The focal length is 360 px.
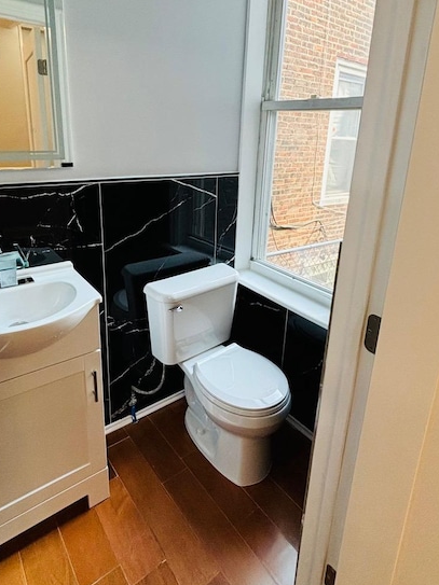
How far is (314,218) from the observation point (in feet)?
6.40

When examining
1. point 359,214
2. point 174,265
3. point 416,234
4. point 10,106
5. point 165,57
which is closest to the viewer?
point 416,234

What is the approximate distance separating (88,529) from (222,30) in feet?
7.12

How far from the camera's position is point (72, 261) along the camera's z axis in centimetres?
148

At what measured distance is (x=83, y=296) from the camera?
4.11 feet

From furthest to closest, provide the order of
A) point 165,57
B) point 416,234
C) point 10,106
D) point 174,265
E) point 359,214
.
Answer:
point 174,265 → point 165,57 → point 10,106 → point 359,214 → point 416,234

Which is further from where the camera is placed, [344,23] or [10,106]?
[344,23]

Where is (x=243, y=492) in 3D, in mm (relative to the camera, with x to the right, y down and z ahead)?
(103, 807, 1685)

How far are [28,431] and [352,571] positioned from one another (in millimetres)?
1020

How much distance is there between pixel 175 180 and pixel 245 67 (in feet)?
2.32

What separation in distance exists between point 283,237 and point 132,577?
1.57 metres

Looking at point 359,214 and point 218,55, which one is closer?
point 359,214

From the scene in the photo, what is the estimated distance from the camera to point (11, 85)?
1137 mm

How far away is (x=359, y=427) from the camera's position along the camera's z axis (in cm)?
91

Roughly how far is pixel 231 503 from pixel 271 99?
1898 mm

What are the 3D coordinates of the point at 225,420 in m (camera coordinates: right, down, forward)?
(0.03, 0.48, 1.54)

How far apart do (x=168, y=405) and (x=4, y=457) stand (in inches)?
36.3

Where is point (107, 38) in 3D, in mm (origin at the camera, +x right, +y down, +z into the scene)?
(-441, -1000, 1233)

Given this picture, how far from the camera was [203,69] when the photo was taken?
151cm

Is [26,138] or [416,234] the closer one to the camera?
[416,234]

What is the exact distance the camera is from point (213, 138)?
1669 mm

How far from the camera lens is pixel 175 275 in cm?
177

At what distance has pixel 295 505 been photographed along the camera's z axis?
1.65 metres
